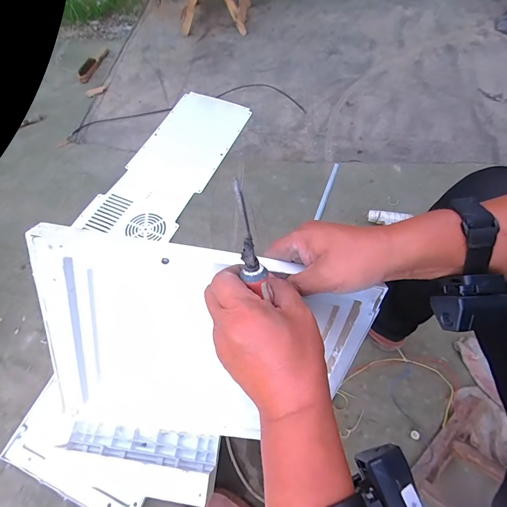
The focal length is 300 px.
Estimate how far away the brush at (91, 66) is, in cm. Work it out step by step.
Opposite edges: (107, 48), (81, 82)
Physical size across the view ≈ 18.3 cm
Size in pixels = √((107 - 81)² + (82 - 48)²) = 43 px
Depth = focal length · physical size / size in pixels = 300 · 18.3 / 43 = 127.7 cm
